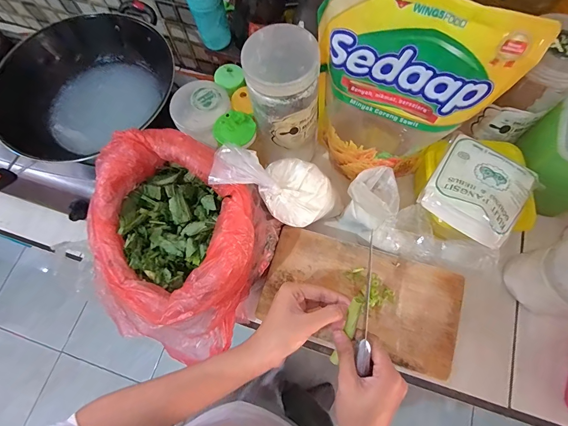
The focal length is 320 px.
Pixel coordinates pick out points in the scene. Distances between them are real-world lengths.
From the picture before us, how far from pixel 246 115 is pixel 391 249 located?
10.84 inches

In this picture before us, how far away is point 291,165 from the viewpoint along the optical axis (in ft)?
1.358

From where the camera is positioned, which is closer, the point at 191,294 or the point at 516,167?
the point at 191,294

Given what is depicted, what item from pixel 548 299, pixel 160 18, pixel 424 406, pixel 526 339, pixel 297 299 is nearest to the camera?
pixel 297 299

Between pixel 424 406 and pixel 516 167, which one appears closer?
pixel 516 167

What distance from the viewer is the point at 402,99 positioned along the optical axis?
0.358 m

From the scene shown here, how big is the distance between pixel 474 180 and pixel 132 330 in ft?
1.524

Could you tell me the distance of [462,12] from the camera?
0.273 meters

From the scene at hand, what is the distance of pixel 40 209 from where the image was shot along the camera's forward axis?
0.739m

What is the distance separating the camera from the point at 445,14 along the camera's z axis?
0.279 meters

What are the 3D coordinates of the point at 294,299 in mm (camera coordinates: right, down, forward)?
(12, 93, 338)

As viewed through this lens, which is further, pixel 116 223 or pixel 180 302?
pixel 116 223

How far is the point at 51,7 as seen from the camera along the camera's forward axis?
32.22 inches

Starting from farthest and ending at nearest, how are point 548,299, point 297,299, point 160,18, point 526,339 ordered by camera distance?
point 160,18, point 526,339, point 548,299, point 297,299

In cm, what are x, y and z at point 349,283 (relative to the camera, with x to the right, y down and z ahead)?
(8.7, 9.3, 41.7)

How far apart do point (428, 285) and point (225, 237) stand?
26.8 centimetres

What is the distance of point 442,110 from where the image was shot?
34.4 cm

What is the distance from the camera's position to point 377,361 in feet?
1.051

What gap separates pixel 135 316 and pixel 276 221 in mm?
221

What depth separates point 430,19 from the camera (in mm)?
286

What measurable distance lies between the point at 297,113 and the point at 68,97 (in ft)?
1.805

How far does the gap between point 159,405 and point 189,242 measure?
7.49 inches

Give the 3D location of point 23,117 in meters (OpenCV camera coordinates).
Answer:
(-0.509, -0.186, 0.616)
